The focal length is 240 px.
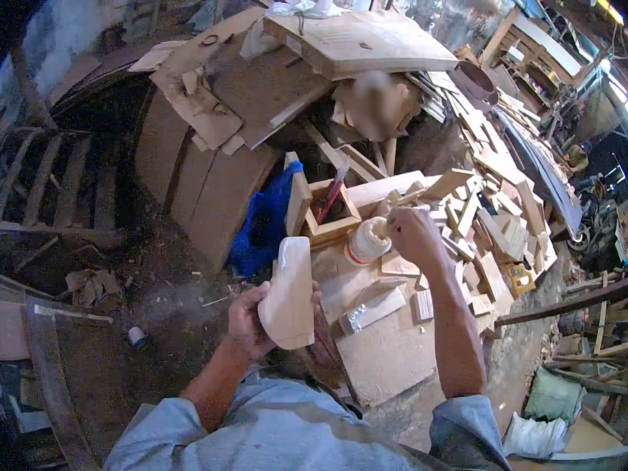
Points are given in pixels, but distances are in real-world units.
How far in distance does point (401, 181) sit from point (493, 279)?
1.412 ft

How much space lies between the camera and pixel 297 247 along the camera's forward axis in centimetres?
34.2

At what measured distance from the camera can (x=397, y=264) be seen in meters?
0.57

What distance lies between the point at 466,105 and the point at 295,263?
1.28 meters

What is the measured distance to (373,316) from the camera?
1.729ft

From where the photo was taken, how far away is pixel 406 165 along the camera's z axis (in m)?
1.26

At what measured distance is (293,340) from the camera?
1.081 feet

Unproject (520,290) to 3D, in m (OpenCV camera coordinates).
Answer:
(0.743, 0.194, 0.614)

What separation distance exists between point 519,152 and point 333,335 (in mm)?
2029

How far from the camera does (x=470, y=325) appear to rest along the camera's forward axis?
28.7 cm

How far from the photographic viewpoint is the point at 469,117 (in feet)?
3.02

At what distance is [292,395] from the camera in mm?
384

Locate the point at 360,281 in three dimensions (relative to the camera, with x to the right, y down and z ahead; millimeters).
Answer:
(107, 107, 547)

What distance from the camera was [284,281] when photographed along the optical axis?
325 mm

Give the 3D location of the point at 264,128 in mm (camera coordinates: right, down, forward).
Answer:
(-176, -377, 780)
